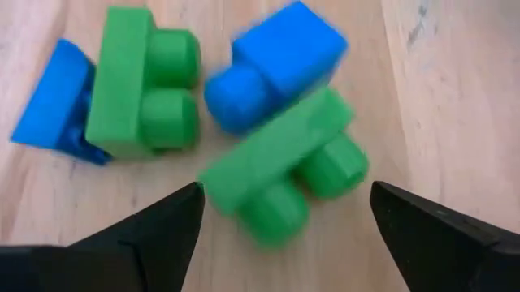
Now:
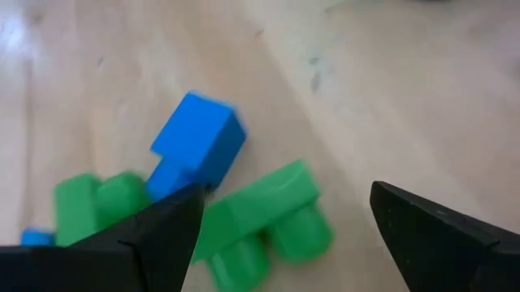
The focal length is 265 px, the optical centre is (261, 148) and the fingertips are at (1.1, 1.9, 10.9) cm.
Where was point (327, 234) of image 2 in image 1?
[364, 160]
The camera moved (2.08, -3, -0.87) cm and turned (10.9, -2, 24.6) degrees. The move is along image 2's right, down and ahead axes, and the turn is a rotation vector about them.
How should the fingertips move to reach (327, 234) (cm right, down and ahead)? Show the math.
In image 1: (364, 160)
Lens distortion: small
With the camera's turn undone = (364, 160) rotated by (-10.9, 2, -24.6) degrees = (382, 163)
Shift in y = 163 - 234 = -71 px
Pixels from centre = 163 - 148 = 15 px
Depth = (focal length * move down - pixels from centre * move ahead) / shift = (265 * (-3) - 15 * (-0.87)) / (-71) = (-795 - (-13.05)) / (-71) = -781.95 / (-71) = 11.0 cm
Right of the camera = (x - centre x) * depth / focal length = (327 - 261) * 11.0 / 265 = 2.7 cm
Down from the camera = (y - centre y) * depth / focal length = (234 - 148) * 11.0 / 265 = 3.6 cm
From the fingertips = (right, down, depth) - fingertips = (2.7, 3.6, 11.0) - (1.1, 1.9, 10.9) = (1.6, 1.7, 0.1) cm
Would the fingertips close on that exact spot? maybe
